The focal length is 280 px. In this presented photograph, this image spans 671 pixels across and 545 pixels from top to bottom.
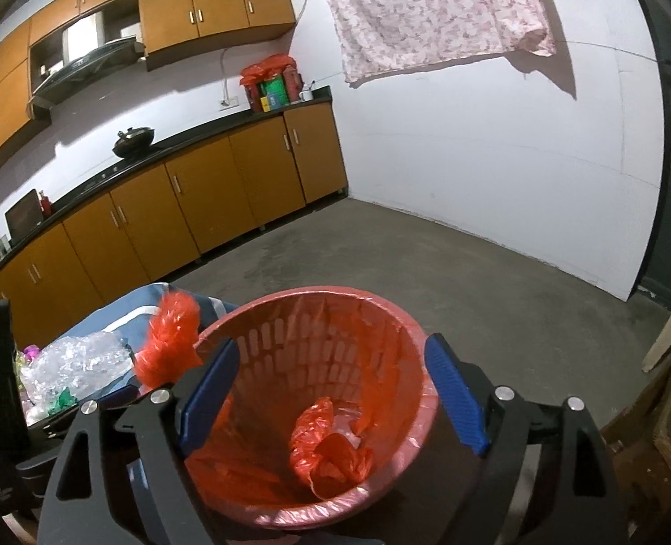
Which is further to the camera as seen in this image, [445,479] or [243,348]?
[445,479]

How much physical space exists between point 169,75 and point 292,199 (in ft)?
4.705

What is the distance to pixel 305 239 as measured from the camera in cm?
165.1

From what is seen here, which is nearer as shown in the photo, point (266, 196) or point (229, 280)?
point (229, 280)

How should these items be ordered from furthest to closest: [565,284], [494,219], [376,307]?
[494,219] > [565,284] > [376,307]

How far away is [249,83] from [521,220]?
2019mm

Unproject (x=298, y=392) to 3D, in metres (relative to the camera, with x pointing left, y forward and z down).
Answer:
(0.059, 0.411, 0.193)

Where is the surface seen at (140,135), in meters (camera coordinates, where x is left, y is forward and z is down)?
(1.203, 1.230, -0.840)

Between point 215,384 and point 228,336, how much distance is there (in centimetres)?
25.8

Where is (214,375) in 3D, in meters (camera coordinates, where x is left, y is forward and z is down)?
(0.045, 0.091, 0.038)

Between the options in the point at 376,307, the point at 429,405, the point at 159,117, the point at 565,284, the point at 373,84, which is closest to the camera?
the point at 429,405

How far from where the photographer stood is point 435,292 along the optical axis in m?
1.022

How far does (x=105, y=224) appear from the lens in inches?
45.97

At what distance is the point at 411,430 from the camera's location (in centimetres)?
17.2

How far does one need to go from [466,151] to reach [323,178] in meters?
1.069

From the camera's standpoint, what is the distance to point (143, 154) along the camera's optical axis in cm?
136.9

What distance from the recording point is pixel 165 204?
135.7 centimetres

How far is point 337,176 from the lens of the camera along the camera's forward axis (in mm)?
1940

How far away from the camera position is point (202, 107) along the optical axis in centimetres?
166.2

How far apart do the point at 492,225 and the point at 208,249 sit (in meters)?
1.623

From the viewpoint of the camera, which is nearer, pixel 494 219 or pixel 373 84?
pixel 494 219

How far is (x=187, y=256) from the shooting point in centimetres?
155.8

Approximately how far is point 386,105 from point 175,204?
133.1 cm
